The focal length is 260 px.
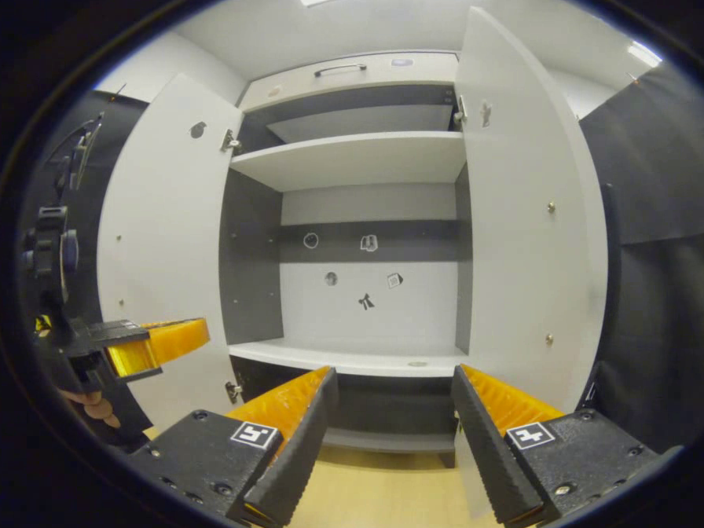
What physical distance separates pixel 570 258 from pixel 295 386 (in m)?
0.176

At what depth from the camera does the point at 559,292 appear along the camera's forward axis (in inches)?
4.43

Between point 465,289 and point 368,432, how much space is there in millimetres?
447

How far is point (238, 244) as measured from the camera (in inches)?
20.71

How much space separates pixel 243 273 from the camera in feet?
1.795

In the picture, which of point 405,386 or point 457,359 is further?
point 405,386

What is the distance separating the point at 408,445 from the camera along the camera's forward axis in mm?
413

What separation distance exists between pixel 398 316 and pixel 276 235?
41.3cm

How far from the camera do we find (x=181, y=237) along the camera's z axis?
366mm

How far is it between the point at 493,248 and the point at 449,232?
1.177ft

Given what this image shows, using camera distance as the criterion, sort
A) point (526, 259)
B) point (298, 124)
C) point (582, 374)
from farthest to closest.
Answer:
point (298, 124)
point (526, 259)
point (582, 374)

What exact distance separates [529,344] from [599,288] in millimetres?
87

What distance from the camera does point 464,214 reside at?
471 millimetres

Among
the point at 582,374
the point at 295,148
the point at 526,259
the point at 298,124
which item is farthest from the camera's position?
the point at 298,124

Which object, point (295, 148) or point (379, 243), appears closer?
point (295, 148)

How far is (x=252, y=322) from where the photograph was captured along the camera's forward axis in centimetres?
56.4

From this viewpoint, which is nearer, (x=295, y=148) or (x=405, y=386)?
(x=295, y=148)

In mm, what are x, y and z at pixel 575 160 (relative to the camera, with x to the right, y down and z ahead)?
(115, -66, 83)

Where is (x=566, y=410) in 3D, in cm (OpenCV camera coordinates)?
(11.9, 9.7, 7.9)

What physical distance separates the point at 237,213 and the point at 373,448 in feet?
2.201

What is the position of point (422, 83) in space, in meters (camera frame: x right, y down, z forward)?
(0.116, -0.406, 0.359)

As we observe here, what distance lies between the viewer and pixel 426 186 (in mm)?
595

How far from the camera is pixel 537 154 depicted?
12.5cm
